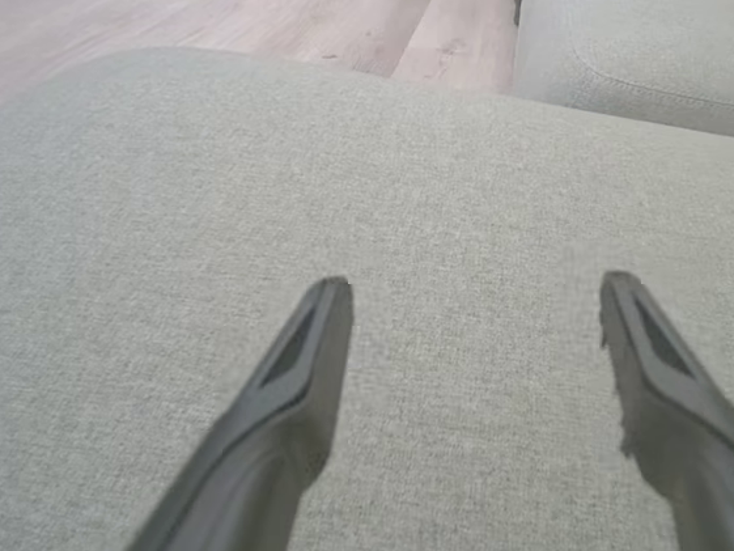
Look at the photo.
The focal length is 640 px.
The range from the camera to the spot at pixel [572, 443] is 0.220 m.
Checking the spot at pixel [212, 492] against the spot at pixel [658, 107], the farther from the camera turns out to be the spot at pixel [658, 107].
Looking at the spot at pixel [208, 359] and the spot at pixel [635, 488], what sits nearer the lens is the spot at pixel [635, 488].
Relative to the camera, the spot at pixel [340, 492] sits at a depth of 0.209 m.
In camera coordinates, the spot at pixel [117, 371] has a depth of 0.242 m.
